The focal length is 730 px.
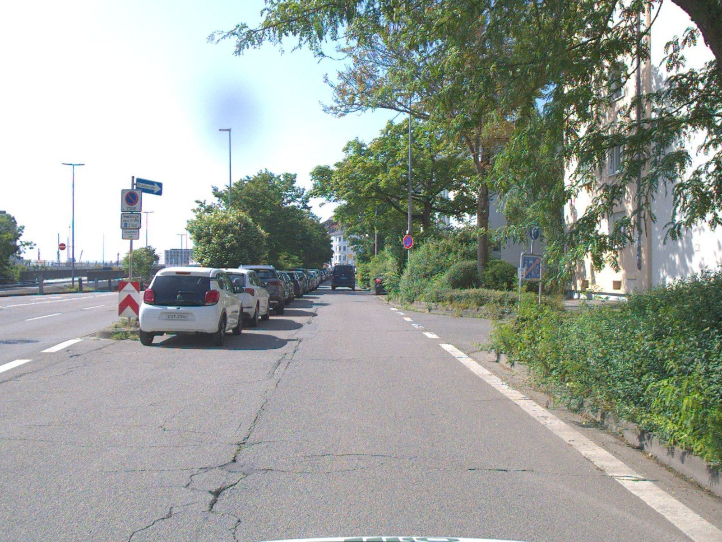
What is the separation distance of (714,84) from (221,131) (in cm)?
4212

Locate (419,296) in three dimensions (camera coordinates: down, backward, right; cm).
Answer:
(99, -2990, 239)

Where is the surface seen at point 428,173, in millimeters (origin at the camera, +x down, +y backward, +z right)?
(-4835, -37770, 3512)

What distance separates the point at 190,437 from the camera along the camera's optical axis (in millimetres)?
6637

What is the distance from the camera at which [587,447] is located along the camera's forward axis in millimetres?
6355

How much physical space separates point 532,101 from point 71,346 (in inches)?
374

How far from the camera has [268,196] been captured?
50423 millimetres

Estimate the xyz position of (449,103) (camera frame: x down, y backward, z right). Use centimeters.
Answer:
(-241, -1094, 134)

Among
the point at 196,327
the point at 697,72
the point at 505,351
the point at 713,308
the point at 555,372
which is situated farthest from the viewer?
the point at 196,327

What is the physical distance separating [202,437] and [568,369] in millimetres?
4159

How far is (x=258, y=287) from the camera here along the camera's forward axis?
64.2 feet

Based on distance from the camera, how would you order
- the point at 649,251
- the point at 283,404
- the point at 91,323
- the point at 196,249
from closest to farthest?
the point at 283,404
the point at 91,323
the point at 649,251
the point at 196,249

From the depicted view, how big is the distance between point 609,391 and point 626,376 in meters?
0.41

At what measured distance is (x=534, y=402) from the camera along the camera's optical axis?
8.48m

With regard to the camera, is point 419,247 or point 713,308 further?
point 419,247

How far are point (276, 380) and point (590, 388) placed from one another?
439 centimetres

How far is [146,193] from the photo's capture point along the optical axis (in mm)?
16683

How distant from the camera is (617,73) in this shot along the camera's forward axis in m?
8.14

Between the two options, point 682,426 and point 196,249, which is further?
point 196,249

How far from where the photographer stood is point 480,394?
9000 millimetres

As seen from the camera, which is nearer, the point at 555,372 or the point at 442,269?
the point at 555,372

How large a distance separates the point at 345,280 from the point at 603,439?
5040 cm

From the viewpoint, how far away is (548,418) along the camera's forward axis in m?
7.60
